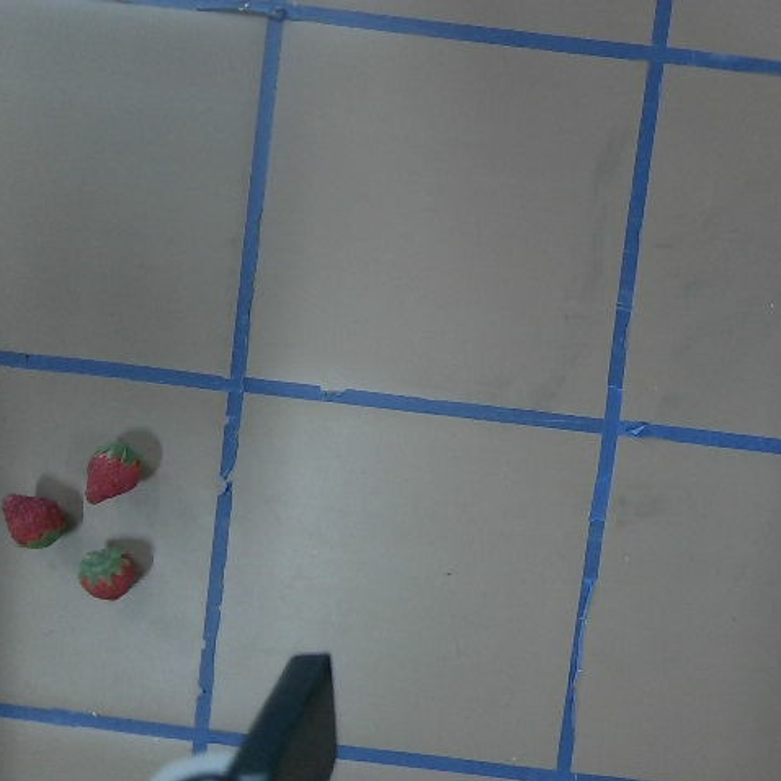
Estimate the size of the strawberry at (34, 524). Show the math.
Real size ≈ 3.1 cm
Edge pixels: (34, 497), (34, 548)
Size in pixels = 548 − 497 = 51 px
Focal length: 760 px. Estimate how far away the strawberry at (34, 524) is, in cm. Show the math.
Depth = focal length × real size / size in pixels = 760 × 3.1 / 51 = 46.2 cm
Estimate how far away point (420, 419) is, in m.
0.491
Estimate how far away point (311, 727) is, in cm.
12.9
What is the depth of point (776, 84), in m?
0.476
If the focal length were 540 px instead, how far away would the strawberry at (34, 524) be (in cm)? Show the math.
Depth = focal length × real size / size in pixels = 540 × 3.1 / 51 = 32.8 cm
